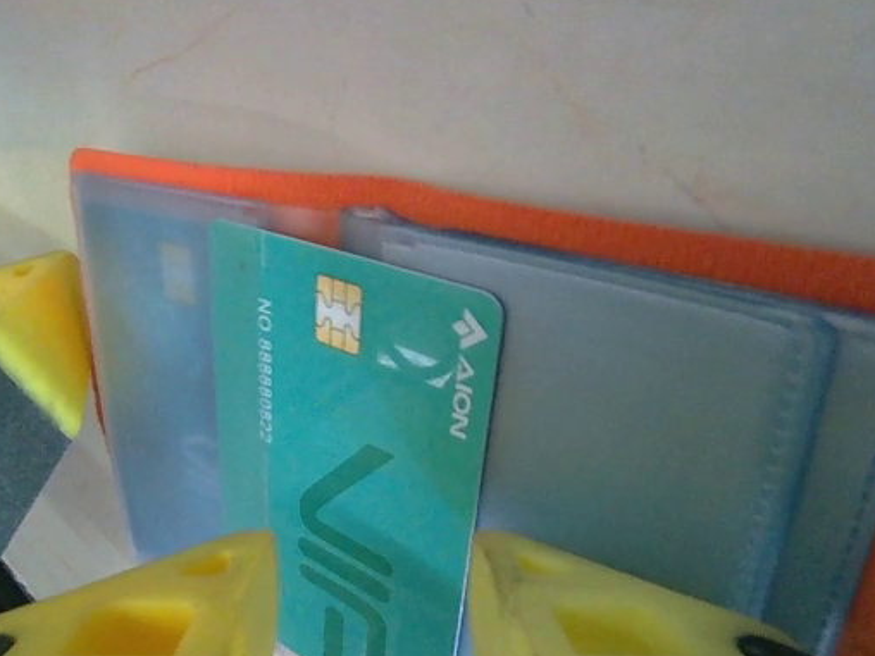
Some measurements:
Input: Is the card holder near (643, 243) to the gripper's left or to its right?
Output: Right, I think.
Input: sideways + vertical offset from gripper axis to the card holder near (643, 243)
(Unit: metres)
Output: It's 0.031 metres right and 0.045 metres up in the gripper's frame.
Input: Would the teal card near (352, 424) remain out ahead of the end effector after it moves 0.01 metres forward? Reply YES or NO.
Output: YES
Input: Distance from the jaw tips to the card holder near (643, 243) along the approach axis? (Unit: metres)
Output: 0.005 metres in the pointing direction.
